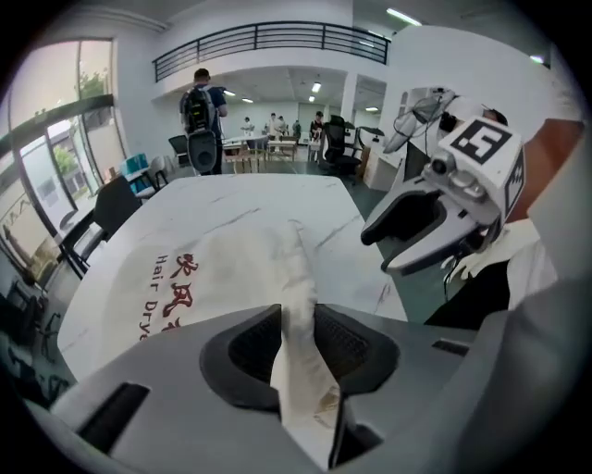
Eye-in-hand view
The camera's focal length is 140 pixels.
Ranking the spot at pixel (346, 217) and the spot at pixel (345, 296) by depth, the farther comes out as the spot at pixel (346, 217).
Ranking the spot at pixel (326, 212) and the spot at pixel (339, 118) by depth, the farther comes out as the spot at pixel (339, 118).
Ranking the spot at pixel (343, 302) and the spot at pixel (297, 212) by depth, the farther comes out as the spot at pixel (297, 212).
